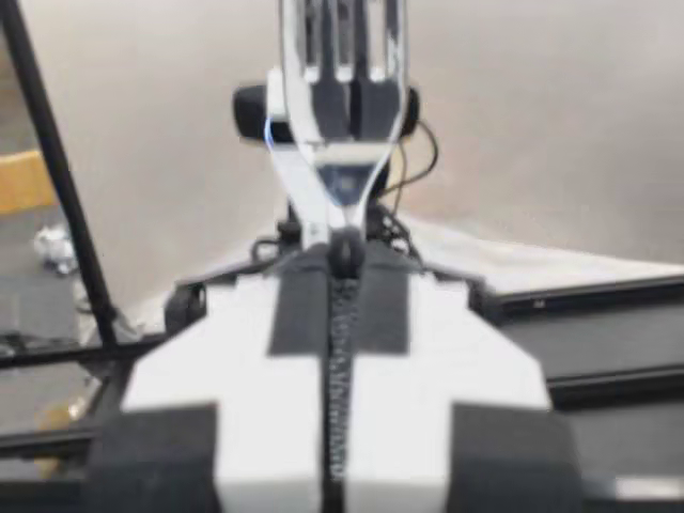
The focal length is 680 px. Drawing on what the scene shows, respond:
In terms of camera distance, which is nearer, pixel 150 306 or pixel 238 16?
pixel 238 16

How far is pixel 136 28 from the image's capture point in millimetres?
731

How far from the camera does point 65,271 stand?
292.9cm

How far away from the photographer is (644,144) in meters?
0.81

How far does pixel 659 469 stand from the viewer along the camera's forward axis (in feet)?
1.87

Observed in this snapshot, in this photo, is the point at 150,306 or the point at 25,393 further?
the point at 25,393

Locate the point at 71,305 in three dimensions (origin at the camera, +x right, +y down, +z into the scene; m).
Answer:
(-1.042, 0.152, 2.650)

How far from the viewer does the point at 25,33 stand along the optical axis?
69.0cm

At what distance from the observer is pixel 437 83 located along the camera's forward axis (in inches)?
34.68

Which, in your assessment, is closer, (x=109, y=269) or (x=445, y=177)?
(x=109, y=269)

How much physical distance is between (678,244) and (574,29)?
11.61 inches

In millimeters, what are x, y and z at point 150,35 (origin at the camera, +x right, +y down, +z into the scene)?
(-205, -251, 740)

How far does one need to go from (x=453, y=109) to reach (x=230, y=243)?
34.2cm

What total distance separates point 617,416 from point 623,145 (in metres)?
0.36

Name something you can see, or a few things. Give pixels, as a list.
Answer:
- fork (342, 64)

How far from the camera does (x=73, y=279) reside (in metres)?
2.86

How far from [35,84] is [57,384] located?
1.66 meters

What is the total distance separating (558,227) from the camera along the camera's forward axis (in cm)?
92.3
